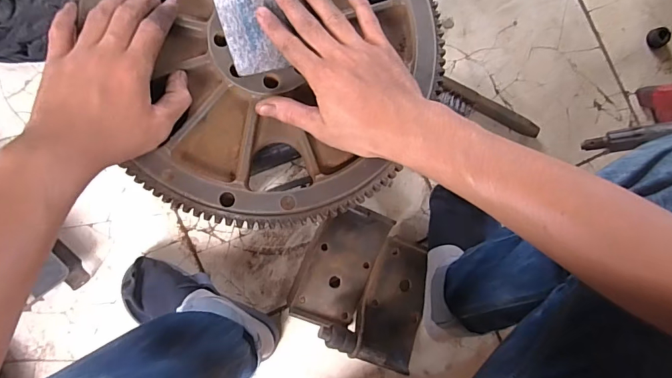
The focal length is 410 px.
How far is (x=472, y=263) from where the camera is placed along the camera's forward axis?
511 millimetres

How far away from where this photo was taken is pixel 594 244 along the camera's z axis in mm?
252

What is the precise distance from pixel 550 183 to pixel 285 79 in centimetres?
22.3

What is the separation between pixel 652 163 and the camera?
1.011 feet

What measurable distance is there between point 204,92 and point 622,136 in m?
0.48

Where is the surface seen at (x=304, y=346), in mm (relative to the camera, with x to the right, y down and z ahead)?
(-53, 263, 677)

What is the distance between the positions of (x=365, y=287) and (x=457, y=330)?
174 mm

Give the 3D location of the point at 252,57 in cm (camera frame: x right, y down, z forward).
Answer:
(-7.1, -11.1, 35.2)

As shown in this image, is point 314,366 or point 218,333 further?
point 314,366

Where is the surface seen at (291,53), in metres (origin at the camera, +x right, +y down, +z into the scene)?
(-0.036, -0.111, 0.340)

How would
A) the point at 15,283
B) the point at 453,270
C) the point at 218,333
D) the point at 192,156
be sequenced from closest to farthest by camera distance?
the point at 15,283 < the point at 192,156 < the point at 218,333 < the point at 453,270

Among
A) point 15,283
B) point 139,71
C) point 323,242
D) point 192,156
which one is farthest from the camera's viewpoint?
point 323,242

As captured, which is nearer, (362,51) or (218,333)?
(362,51)

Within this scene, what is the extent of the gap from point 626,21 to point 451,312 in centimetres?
63.4

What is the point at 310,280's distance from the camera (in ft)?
2.14

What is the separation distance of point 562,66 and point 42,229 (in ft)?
2.61

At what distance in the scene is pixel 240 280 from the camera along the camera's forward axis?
2.193 ft

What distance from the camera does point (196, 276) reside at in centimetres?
62.5

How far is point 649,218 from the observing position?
0.25 m

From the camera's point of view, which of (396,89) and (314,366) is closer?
(396,89)

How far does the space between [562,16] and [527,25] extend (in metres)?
0.07

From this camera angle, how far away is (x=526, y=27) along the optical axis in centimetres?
73.2

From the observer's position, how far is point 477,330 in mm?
522
